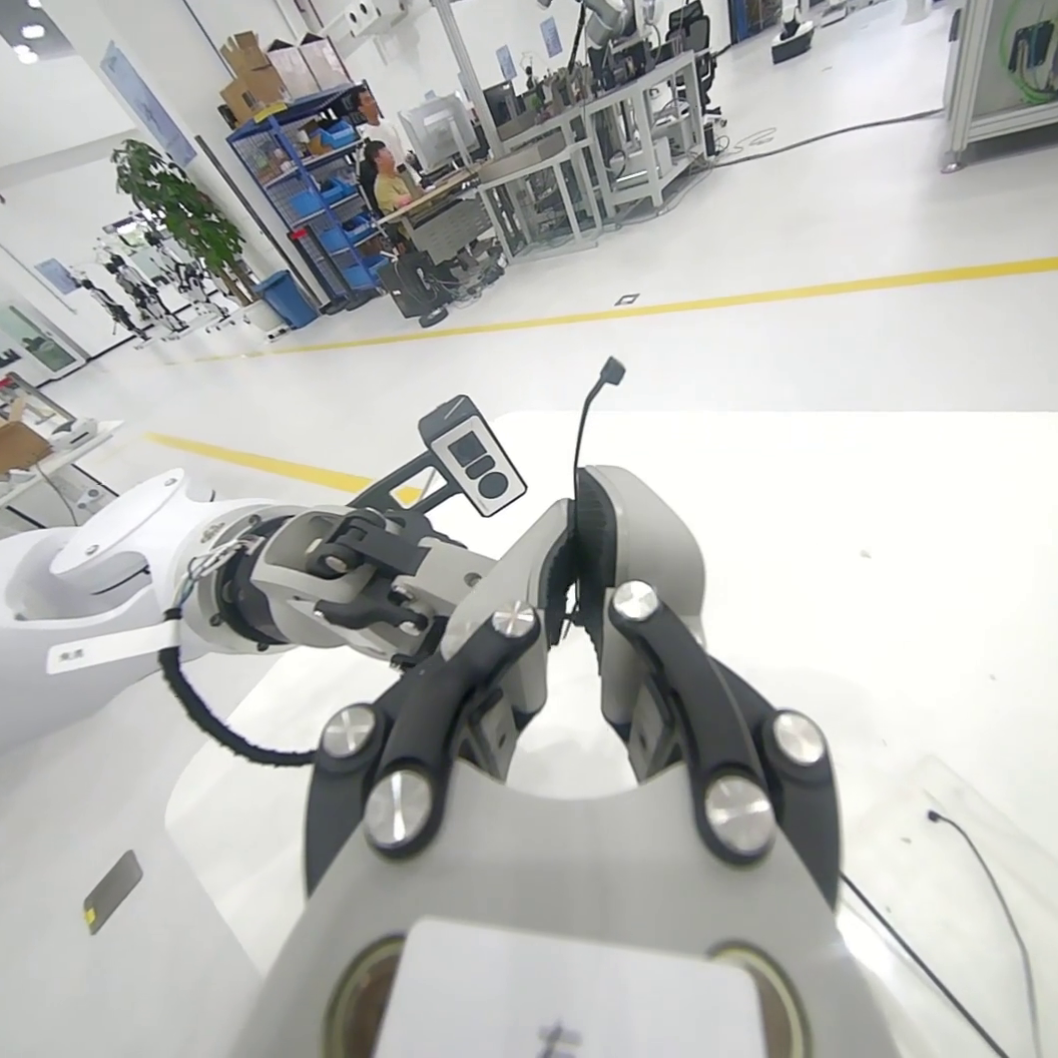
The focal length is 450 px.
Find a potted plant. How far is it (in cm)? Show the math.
Position in the image: (149, 177)
Edges: (173, 236), (209, 197)
Apparent span = √((209 − 173)² + (236 − 197)²) = 53 px
Real span ≈ 51.8 cm
Distance from the camera = focal length × real span ÷ apparent span = 450 × 51.8 ÷ 53 = 439.8 cm
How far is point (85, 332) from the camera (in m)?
5.407
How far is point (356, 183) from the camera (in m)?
4.176
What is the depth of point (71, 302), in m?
5.187
